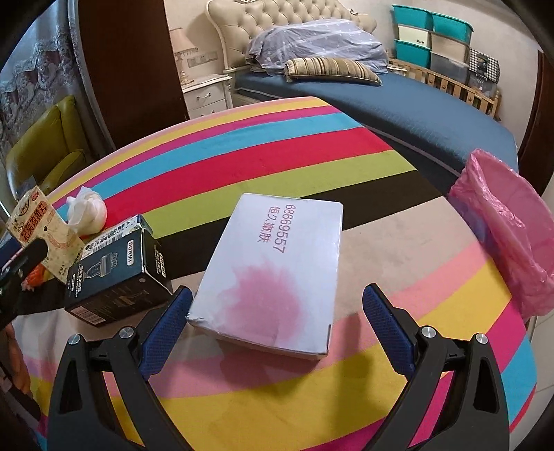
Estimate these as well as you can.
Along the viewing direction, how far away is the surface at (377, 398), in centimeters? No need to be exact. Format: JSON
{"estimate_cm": 8}
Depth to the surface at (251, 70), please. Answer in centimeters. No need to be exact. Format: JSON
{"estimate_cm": 135}
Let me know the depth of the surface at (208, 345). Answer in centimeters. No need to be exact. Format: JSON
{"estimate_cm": 11}
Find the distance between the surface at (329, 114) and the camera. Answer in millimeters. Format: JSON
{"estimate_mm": 304}
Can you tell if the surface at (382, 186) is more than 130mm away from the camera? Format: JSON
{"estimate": true}
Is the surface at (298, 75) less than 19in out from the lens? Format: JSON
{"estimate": false}
